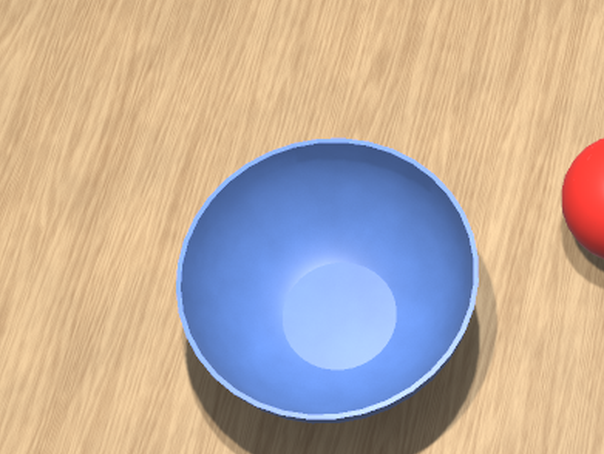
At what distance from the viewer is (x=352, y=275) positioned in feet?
3.425

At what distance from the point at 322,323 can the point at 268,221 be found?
0.076 metres

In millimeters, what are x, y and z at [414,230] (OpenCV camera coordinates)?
(73, 3, 1027)

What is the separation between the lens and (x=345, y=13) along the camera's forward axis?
1.133m

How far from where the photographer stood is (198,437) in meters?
1.016

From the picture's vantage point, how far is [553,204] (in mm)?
1050

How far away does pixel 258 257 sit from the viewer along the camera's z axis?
41.05 inches

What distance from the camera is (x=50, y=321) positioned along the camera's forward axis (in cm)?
106.3

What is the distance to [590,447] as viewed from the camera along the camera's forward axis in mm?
979

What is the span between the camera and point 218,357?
38.97 inches

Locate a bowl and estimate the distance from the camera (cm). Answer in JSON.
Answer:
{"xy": [328, 280], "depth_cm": 104.5}

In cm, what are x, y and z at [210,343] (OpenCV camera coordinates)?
(-5.7, 7.3, 99.4)
